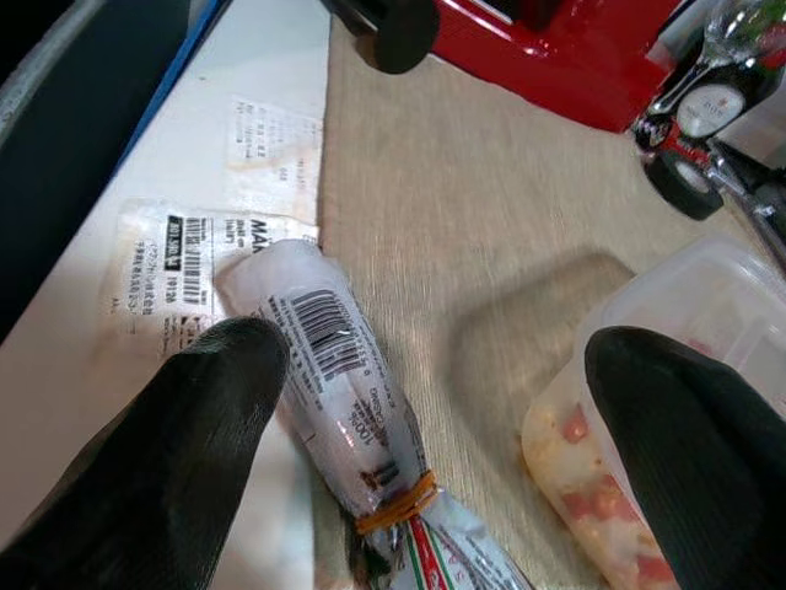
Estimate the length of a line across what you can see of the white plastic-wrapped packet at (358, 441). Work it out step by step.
Actual size: about 3.2 cm
Endpoints: (317, 467), (412, 410)
Apparent size = sqrt((412 - 317)^2 + (467 - 410)^2) = 111 px
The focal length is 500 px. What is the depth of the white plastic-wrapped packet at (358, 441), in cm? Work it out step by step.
Distance = focal length * actual size / apparent size = 500 * 3.2 / 111 = 14.4 cm
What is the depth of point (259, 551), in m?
0.130
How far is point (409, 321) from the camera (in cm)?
19.9
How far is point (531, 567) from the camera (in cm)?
16.2
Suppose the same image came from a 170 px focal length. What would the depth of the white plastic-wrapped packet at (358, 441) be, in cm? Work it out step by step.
Distance = focal length * actual size / apparent size = 170 * 3.2 / 111 = 4.9 cm
